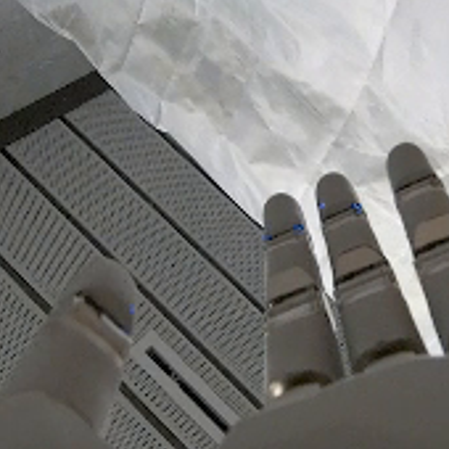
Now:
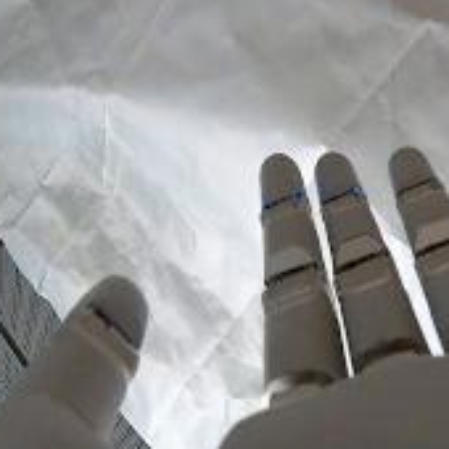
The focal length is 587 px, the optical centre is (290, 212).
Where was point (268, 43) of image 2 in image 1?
out of view
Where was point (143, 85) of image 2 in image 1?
out of view
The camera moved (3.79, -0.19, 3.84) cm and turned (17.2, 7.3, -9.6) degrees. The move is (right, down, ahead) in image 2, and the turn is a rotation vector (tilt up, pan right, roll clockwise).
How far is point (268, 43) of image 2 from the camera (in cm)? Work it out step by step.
In image 1: out of view, so can't triangulate
Estimated depth ≈ 50.9 cm
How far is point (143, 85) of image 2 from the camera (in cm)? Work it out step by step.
In image 1: out of view, so can't triangulate
Estimated depth ≈ 60.0 cm
